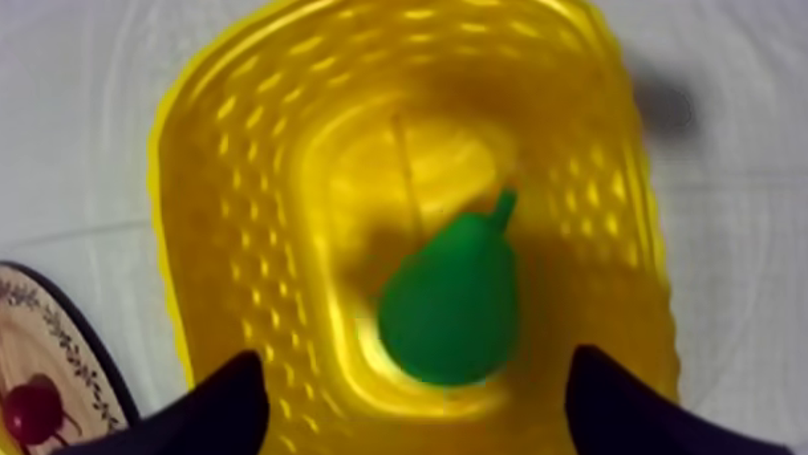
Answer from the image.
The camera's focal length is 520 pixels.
ok so the yellow basket located at column 228, row 199 and the green pear located at column 450, row 299, which one is further away from the camera in this shot
That would be the green pear.

Check whether the width of the green pear located at column 450, row 299 is under 44 millimeters. True or false?
False.

